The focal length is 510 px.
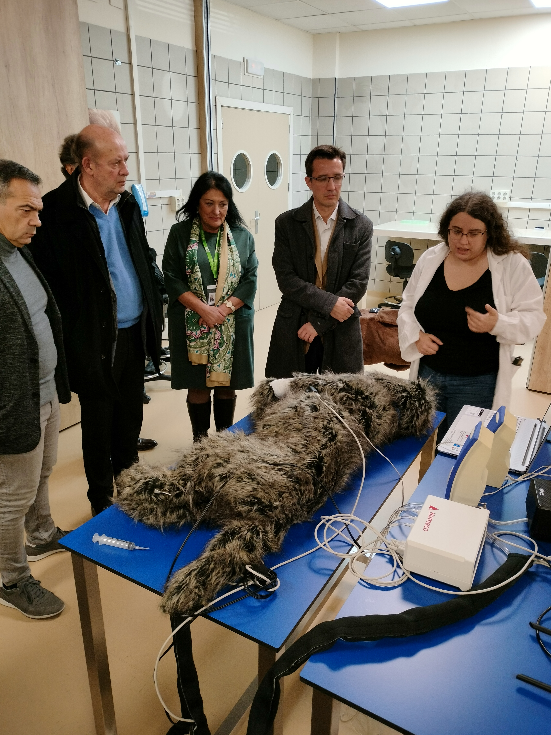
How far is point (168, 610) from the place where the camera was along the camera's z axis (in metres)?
1.01

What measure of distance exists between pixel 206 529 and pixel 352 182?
5.70m

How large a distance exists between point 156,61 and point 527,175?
3760 millimetres

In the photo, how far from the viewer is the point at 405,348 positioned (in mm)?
2043

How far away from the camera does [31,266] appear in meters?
1.69

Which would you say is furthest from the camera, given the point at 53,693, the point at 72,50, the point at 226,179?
the point at 72,50

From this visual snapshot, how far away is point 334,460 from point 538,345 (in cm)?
299

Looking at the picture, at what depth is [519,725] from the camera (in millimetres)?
800

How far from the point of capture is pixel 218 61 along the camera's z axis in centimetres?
438

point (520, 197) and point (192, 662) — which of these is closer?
point (192, 662)

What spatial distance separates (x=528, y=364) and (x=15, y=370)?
4190 mm

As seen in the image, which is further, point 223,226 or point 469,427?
point 223,226

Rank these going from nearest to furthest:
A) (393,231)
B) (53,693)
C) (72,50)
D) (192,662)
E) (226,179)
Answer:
(192,662), (53,693), (226,179), (72,50), (393,231)

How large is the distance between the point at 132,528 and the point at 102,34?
11.0ft

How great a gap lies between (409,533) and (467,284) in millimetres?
1142

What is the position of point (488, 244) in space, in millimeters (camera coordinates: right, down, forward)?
(780, -448, 1875)

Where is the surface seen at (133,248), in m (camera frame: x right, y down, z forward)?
(-0.57, -0.47, 2.05)

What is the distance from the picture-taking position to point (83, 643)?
5.24 ft

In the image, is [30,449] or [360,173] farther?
[360,173]

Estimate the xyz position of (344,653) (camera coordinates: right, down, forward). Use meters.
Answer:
(0.12, 0.51, 0.92)

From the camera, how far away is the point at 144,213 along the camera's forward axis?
3.69 metres

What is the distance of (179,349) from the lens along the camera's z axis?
8.07ft

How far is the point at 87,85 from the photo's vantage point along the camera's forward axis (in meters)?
3.28
